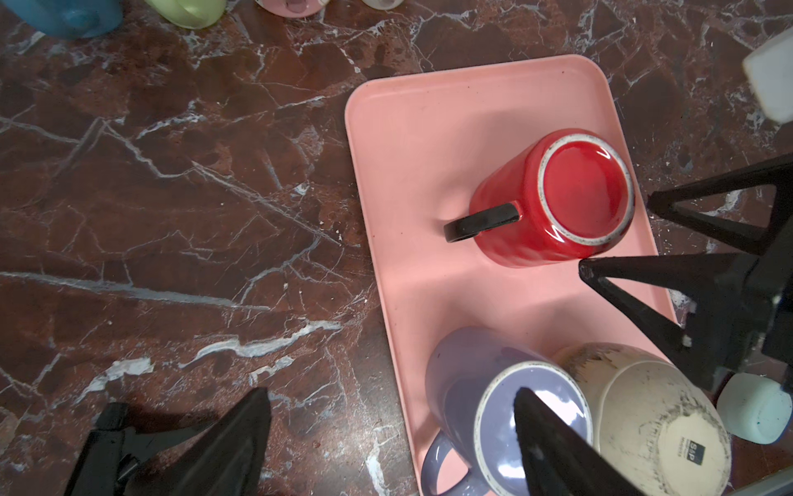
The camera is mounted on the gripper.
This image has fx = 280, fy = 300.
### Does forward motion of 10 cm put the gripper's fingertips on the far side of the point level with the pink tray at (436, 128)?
no

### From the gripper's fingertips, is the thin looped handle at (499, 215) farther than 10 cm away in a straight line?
yes

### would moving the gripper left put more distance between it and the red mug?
yes

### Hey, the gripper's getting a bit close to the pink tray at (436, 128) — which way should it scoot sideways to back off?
left

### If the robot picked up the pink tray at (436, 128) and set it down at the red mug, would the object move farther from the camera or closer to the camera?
closer

